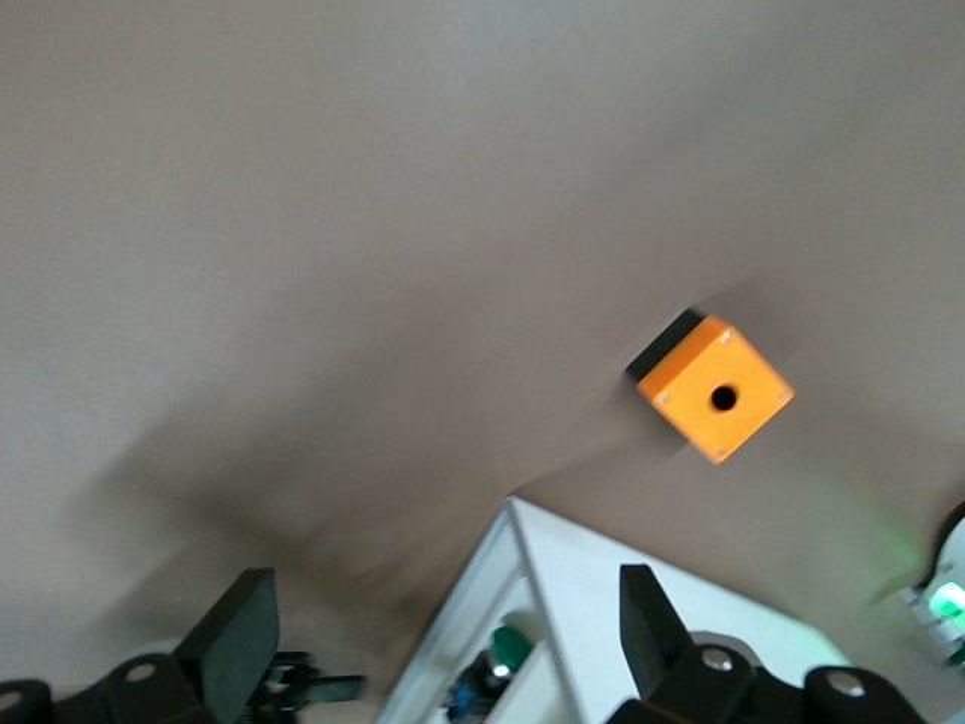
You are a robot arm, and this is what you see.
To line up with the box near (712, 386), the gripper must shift right.
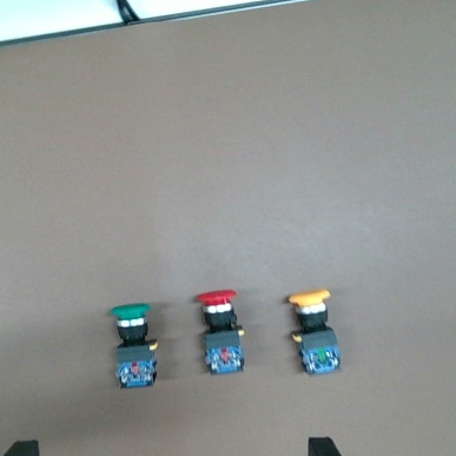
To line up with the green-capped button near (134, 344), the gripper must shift left.
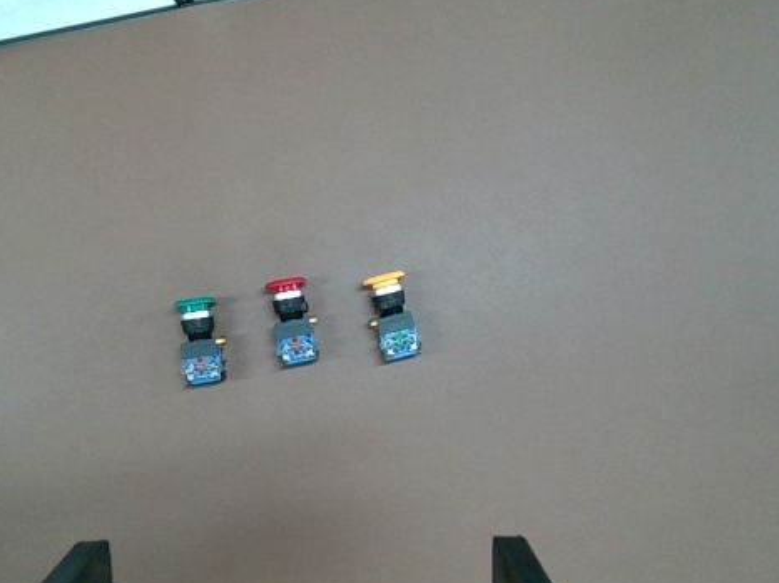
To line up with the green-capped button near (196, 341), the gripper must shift left.
